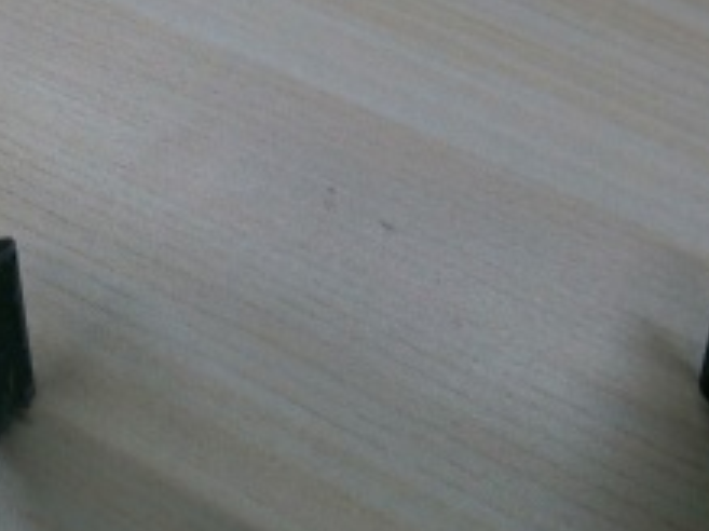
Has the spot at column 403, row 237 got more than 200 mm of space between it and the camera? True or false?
False

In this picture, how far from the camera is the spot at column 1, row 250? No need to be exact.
From where the picture was taken, the spot at column 1, row 250 is about 74 mm away.

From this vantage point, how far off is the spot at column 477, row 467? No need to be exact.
Seen from the camera, the spot at column 477, row 467 lies at a depth of 97 mm.

